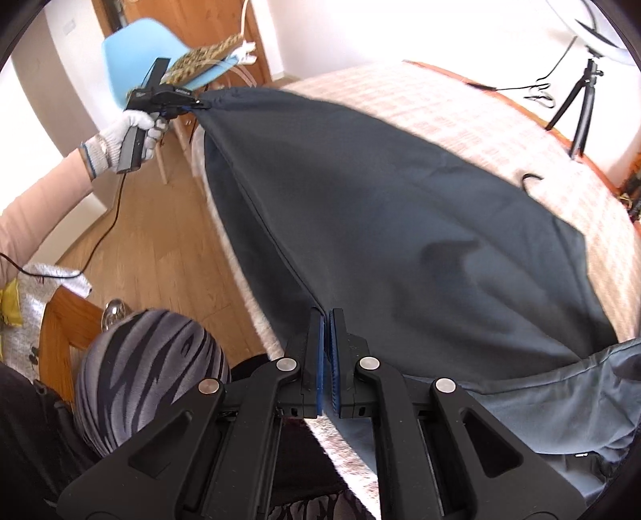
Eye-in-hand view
the spot at pixel <516, 331> depth estimate (metres):
0.121
distance from camera to the spot at pixel <452, 146> (metres):
0.259
camera range to the spot at pixel <480, 227> (metres):
0.172
distance from the spot at pixel <351, 428> to the spot at pixel <442, 207> (metres):
0.178
the spot at pixel <452, 146>–the spot at pixel <480, 227> distance (metres):
0.147
